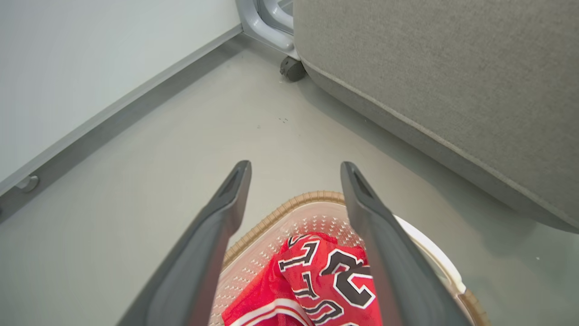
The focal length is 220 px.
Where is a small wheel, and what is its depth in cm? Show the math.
Location: (291, 69)
Edge pixels: (285, 57), (297, 81)
Size in the image = sqrt((297 - 285)^2 + (81 - 57)^2) = 27 px
Actual size: about 6.1 cm
Depth = focal length * actual size / size in the image = 220 * 6.1 / 27 = 49.7 cm
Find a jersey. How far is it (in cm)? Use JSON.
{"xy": [325, 281], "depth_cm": 21.8}
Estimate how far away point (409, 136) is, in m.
0.35
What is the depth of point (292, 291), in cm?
26.2
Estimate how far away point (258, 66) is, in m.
0.57
